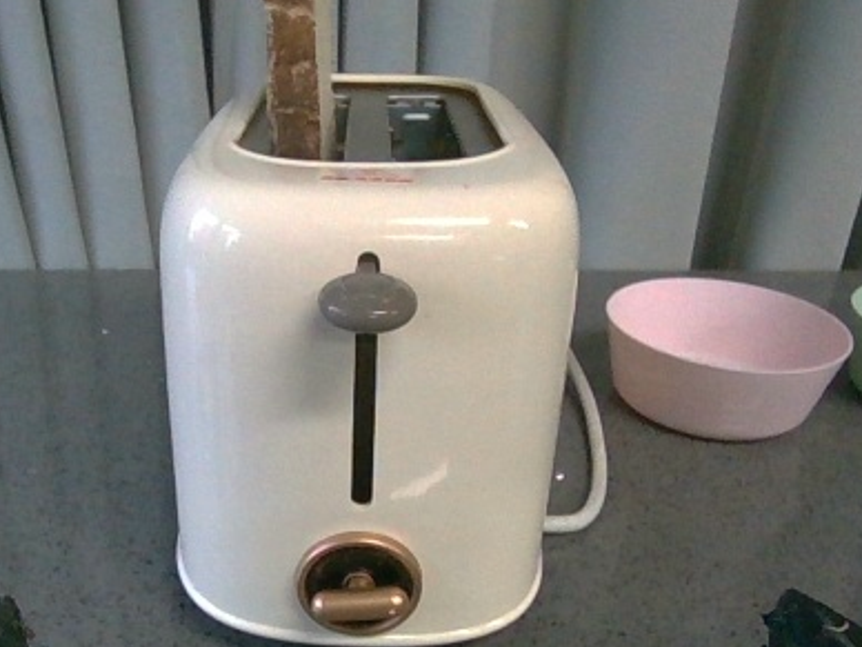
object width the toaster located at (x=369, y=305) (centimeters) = 11.7
